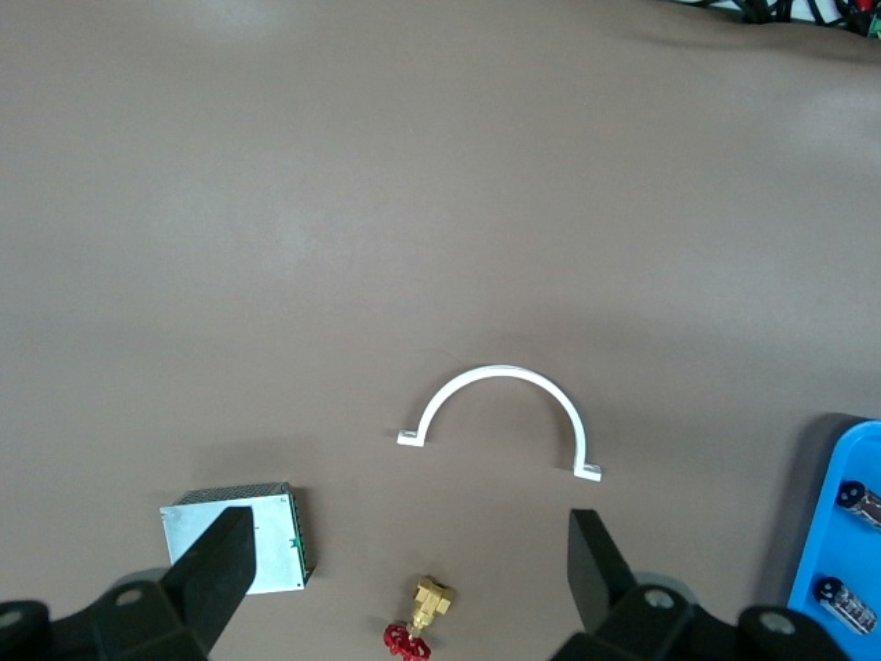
fingertips to the white curved clip = 0.38 metres.
gripper-frame offset to the grey metal box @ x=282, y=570 = Left: 0.15 metres, down: 0.20 metres, forward: 0.34 metres.
